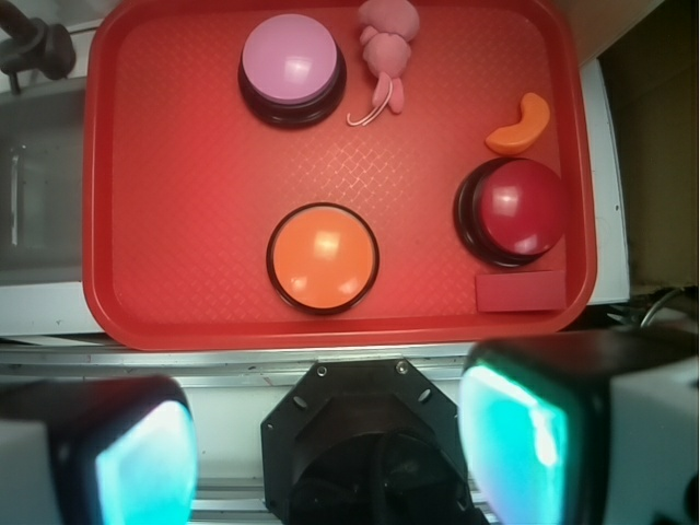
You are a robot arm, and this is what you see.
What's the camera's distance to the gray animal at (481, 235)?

Not in frame

Find an orange button. Give the pixel, then the depth in inches.

(323, 258), 10in

How long would a straight line from the surface at (357, 90) to the surface at (171, 111) be?

6in

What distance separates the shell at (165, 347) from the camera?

Not in frame

Camera-to-surface at (229, 257) range?

11in

